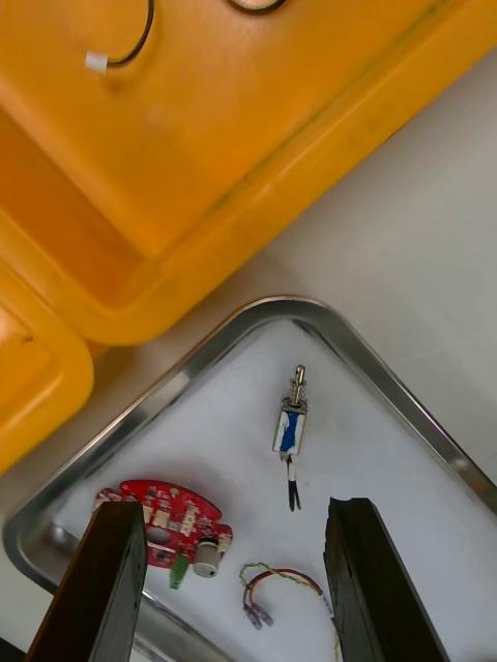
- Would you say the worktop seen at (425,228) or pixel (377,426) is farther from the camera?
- Looks like pixel (377,426).
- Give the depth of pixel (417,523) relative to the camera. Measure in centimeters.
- 27.0cm.
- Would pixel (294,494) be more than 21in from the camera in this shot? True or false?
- False
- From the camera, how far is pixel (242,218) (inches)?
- Close to 5.6in.
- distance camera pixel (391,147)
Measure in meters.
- Its depth is about 0.196m.
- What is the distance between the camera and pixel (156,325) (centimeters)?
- About 15.7cm.
